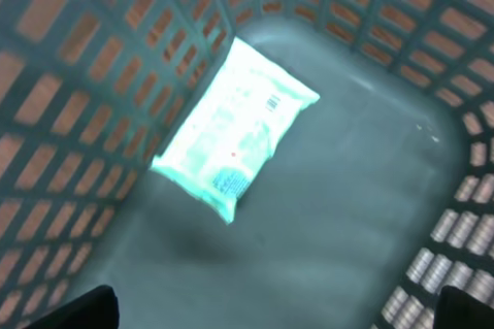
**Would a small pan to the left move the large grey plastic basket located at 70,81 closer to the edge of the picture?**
No.

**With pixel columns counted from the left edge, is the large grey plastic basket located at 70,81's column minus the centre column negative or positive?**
Negative.

